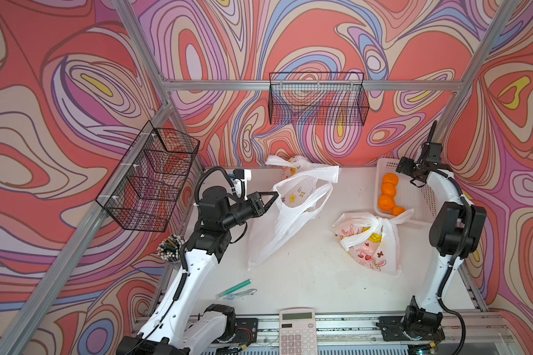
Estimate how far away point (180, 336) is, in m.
0.419
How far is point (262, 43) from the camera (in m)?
0.825
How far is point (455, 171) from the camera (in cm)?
97.9
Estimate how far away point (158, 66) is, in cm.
85.5
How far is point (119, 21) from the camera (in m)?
0.724
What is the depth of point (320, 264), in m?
0.893
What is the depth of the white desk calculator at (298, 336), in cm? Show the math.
Endpoints: (279, 336), (316, 336)
Actual size ≈ 11.9 cm
Size in the image = 316 - 279 = 37 px
Focal length ≈ 230 px
Depth = focal length · actual size / size in the image = 230 · 11.9 / 37 = 74.0 cm
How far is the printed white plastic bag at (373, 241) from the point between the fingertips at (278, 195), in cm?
39.8
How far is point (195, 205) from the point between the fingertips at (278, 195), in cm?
24.4
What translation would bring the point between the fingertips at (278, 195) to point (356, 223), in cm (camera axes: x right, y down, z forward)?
27.1, 10.6, 13.9
